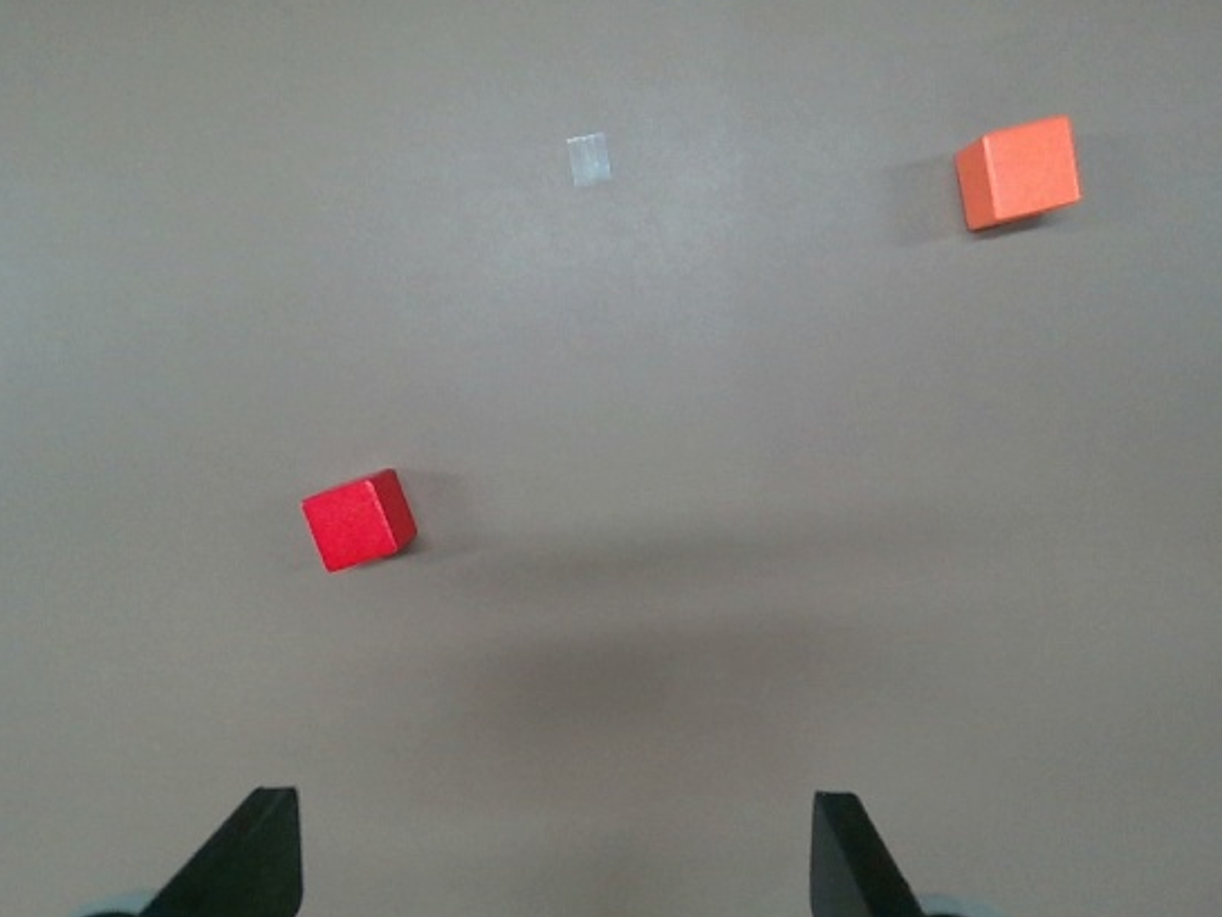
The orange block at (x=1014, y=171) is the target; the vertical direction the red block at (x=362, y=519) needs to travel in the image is up.
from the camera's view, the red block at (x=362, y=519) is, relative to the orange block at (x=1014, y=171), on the left.
